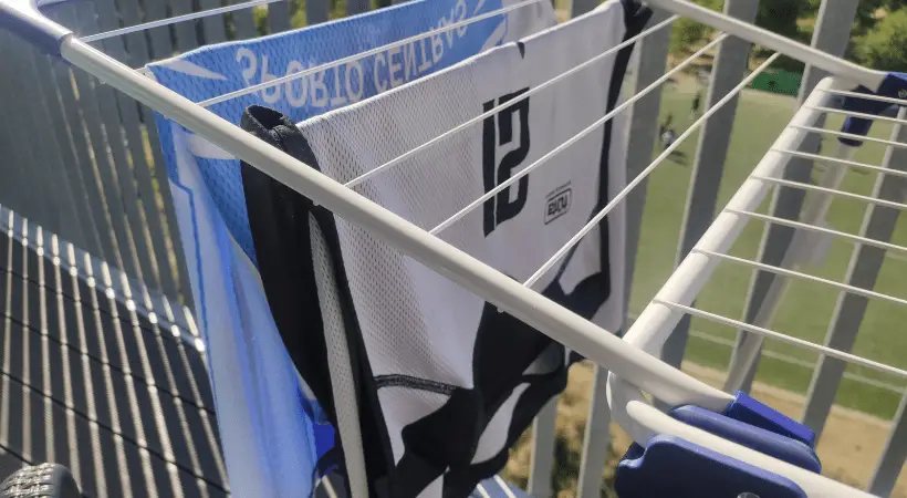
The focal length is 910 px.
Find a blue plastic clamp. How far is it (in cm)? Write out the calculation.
Location: (750, 436)
Opposite edges: (673, 410), (821, 463)
Size in pixels = √((821 - 673)² + (463 - 410)²) = 157 px
True size ≈ 8.2 cm
Depth = focal length × true size / size in pixels = 910 × 8.2 / 157 = 47.5 cm
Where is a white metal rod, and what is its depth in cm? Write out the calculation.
Location: (409, 238)
Opposite edges: (66, 44), (719, 410)
Size in pixels = √((719 - 66)² + (410 - 44)²) = 749 px
True size ≈ 44.1 cm
Depth = focal length × true size / size in pixels = 910 × 44.1 / 749 = 53.6 cm
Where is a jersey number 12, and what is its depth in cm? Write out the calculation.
Location: (507, 162)
Opposite edges: (493, 230), (509, 93)
Size in pixels = √((509 - 493)² + (230 - 93)²) = 138 px
True size ≈ 12.0 cm
Depth = focal length × true size / size in pixels = 910 × 12.0 / 138 = 79.1 cm
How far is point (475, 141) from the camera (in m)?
0.747
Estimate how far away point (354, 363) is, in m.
0.649
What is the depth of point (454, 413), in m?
0.776
